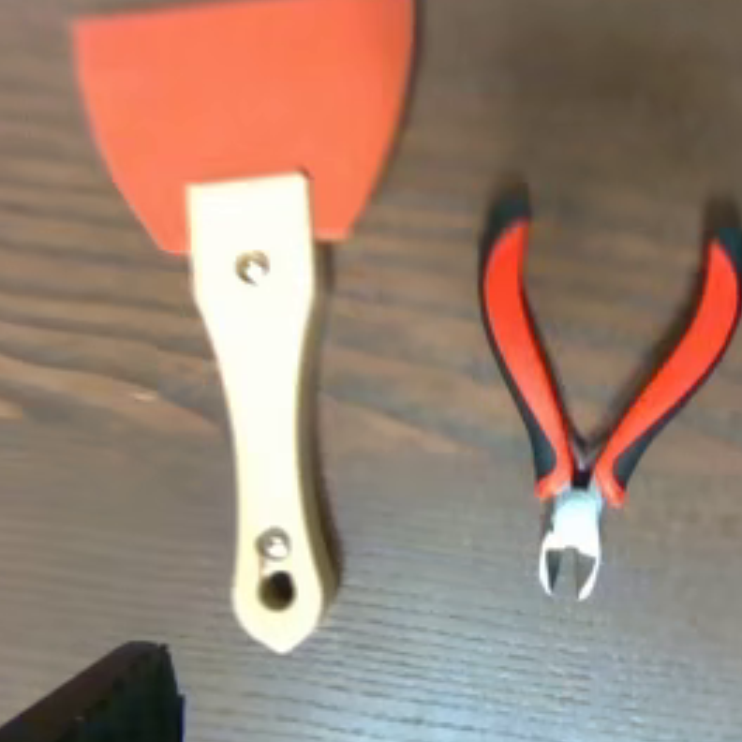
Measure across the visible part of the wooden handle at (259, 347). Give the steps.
Physical span ≈ 12.9 cm
Edge pixels: (247, 180), (281, 651)
Apparent span = √((281 − 247)² + (651 − 180)²) = 472 px
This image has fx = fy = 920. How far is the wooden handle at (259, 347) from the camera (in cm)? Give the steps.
Distance from the camera = focal length × physical span / apparent span = 920 × 12.9 / 472 = 25.1 cm
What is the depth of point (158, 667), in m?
0.091
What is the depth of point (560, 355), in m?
0.259
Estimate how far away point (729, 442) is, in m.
0.254
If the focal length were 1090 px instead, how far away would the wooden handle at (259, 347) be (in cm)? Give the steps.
Distance from the camera = focal length × physical span / apparent span = 1090 × 12.9 / 472 = 29.8 cm
